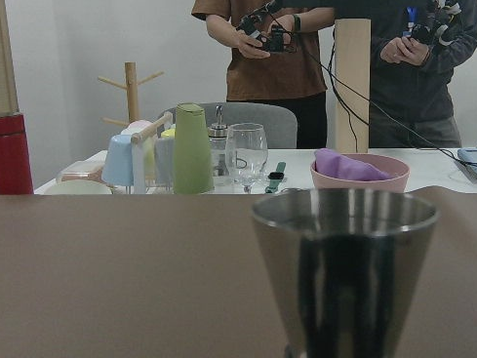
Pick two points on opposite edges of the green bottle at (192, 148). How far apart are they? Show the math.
Physical span ≈ 5.7 cm
Edges: (175, 148), (209, 148)
Apparent span = 209 - 175 = 34 px
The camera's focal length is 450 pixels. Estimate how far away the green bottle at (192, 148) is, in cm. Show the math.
Depth = focal length × physical span / apparent span = 450 × 5.7 / 34 = 75.4 cm
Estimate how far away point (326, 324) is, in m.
0.221
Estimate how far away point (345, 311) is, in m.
0.215
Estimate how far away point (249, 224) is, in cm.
61.3
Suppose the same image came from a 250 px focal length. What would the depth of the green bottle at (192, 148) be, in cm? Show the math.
Depth = focal length × physical span / apparent span = 250 × 5.7 / 34 = 41.9 cm
